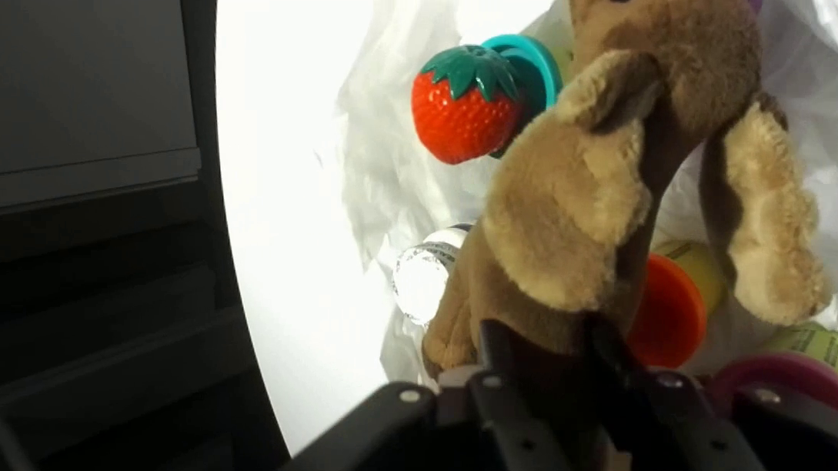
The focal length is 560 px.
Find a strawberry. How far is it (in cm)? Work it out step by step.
Pixel: (460, 111)
Edges: (450, 48), (481, 156)
Span in the image = √((481 - 450)² + (156 - 48)²) = 112 px
Real span ≈ 4.2 cm
Depth = focal length · real span / span in the image = 560 · 4.2 / 112 = 21.0 cm
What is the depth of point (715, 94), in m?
0.130
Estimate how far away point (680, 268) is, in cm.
21.6
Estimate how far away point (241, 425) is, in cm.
138.0
